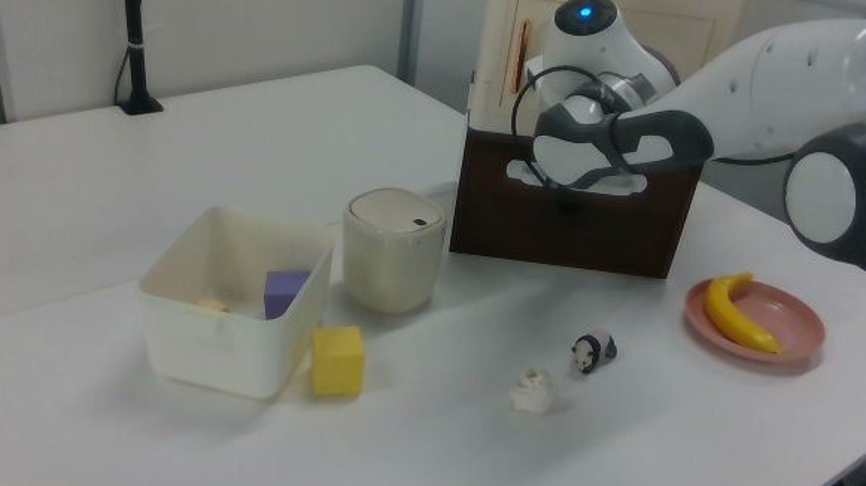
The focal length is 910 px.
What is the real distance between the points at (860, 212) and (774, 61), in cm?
18.5
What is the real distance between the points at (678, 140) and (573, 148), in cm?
14.6
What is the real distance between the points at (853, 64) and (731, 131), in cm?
13.5
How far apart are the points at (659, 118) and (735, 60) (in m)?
0.08
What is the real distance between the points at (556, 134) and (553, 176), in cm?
5.7
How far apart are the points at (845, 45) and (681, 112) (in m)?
0.16
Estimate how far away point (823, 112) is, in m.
0.73
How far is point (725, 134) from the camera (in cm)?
83.1
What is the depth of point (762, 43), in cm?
79.1
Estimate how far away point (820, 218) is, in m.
0.67
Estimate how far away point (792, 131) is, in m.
0.77
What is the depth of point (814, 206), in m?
0.67
